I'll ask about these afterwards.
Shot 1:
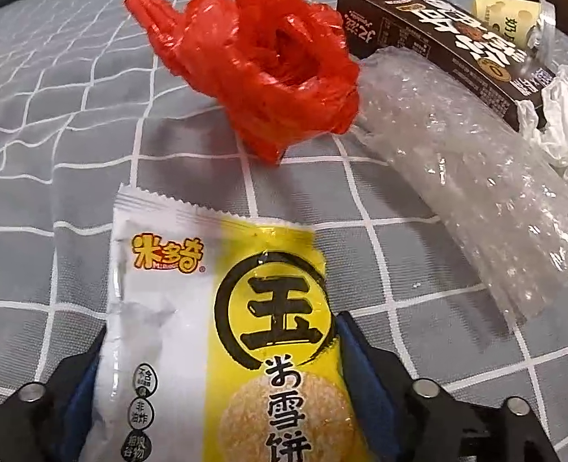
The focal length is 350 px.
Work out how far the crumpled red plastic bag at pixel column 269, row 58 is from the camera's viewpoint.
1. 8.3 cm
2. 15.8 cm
1
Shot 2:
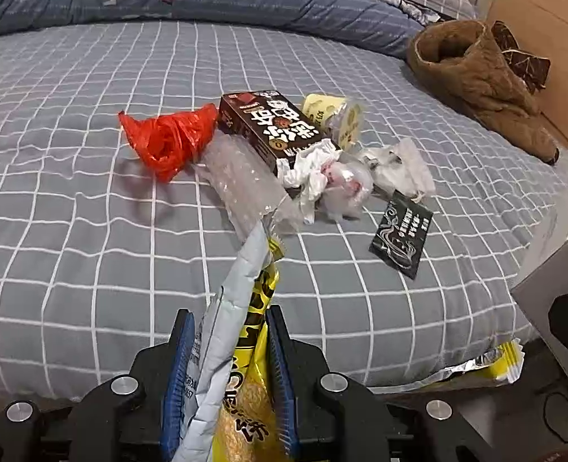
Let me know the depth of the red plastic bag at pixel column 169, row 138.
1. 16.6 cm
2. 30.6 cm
2
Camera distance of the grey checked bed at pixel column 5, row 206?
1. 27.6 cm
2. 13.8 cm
1
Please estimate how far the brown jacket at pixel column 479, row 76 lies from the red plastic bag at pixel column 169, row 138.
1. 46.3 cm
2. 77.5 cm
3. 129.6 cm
2
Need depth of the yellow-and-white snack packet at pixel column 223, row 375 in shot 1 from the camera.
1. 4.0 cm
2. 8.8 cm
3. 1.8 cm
2
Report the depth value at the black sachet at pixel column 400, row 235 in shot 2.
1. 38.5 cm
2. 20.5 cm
1
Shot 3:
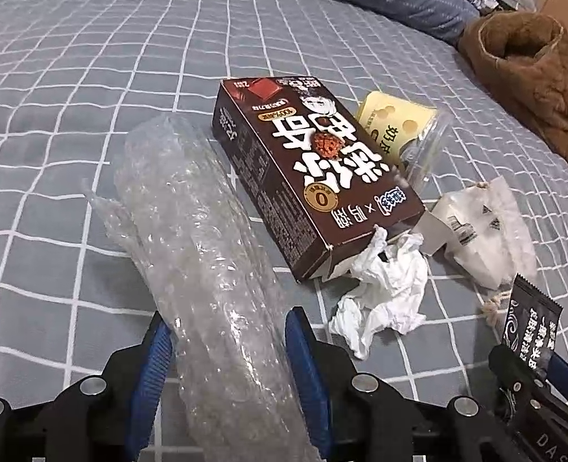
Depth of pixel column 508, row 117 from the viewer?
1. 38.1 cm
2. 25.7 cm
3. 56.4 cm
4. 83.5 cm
3
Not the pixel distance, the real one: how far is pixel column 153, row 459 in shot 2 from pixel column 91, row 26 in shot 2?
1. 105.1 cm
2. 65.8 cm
1
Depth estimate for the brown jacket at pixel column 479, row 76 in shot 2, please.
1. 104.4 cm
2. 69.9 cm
2
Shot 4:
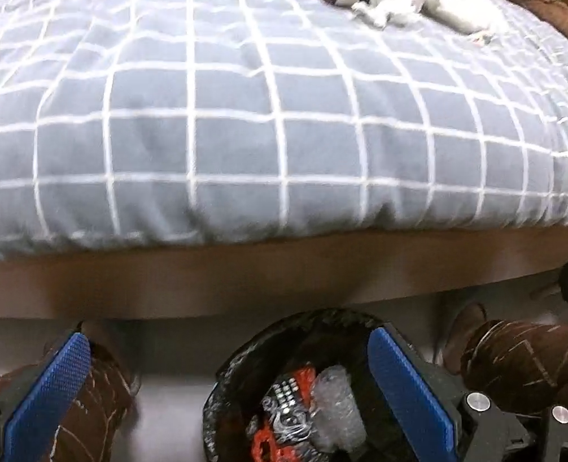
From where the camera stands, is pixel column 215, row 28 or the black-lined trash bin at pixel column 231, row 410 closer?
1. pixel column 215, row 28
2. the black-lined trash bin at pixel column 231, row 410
1
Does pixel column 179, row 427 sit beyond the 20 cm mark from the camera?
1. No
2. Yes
2
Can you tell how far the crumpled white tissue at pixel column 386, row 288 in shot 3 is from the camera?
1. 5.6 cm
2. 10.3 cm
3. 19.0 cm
3
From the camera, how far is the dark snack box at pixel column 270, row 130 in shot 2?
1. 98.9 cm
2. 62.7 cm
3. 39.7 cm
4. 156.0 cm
3
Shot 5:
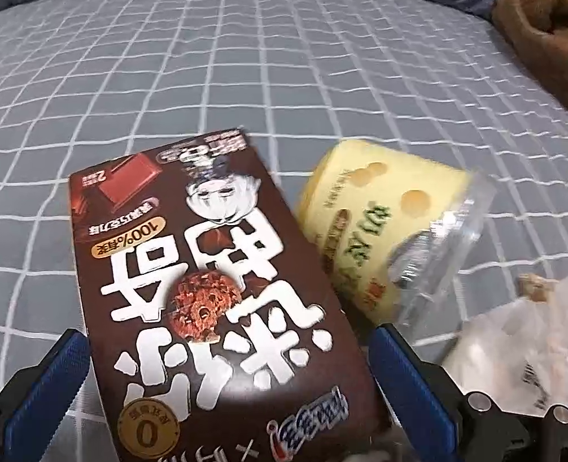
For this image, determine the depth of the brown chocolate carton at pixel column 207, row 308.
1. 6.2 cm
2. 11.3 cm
2
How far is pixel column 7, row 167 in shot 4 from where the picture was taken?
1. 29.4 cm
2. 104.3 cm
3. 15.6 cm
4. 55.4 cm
3
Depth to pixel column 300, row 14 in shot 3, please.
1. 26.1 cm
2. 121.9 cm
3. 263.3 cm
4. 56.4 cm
4
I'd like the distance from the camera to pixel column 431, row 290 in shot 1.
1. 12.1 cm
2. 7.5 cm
1
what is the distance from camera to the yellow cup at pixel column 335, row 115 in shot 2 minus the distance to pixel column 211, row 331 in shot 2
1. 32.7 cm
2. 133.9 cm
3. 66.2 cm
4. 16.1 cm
1
